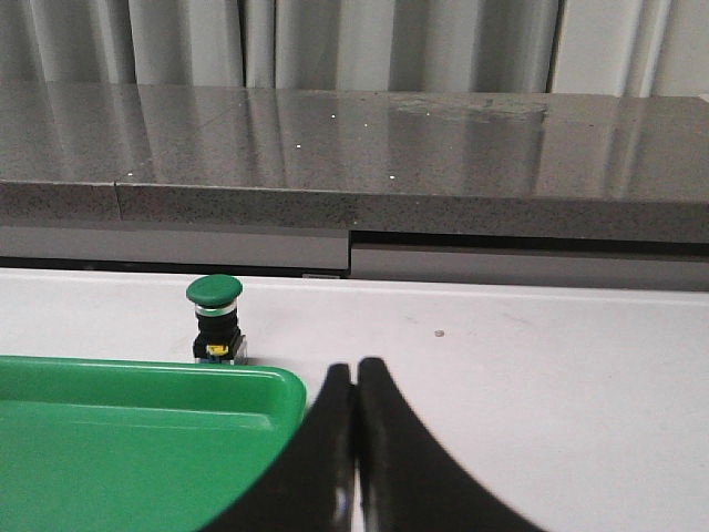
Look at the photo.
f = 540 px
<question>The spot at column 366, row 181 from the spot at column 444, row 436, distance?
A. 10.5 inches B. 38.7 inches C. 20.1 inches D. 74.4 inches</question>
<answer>A</answer>
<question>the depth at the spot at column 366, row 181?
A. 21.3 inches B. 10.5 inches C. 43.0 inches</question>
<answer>A</answer>
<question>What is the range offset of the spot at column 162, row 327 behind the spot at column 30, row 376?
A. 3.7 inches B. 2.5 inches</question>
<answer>A</answer>
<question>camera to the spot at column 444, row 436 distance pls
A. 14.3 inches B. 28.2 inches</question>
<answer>A</answer>
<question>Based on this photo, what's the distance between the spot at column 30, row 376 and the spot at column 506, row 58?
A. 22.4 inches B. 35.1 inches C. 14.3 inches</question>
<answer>B</answer>
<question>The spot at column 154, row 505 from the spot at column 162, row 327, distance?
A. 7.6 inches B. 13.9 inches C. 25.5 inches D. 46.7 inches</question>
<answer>A</answer>
